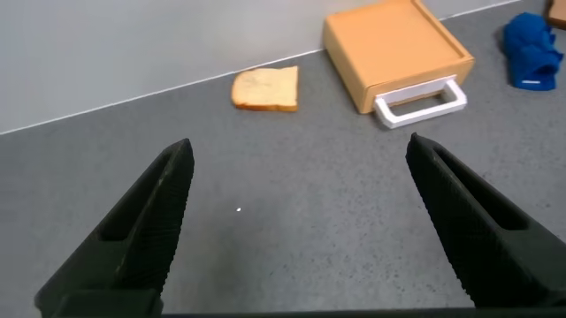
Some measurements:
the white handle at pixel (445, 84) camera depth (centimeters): 51
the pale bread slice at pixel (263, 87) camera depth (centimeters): 58
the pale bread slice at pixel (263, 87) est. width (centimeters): 13
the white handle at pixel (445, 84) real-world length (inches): 6
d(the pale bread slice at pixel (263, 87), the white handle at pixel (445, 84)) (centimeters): 33
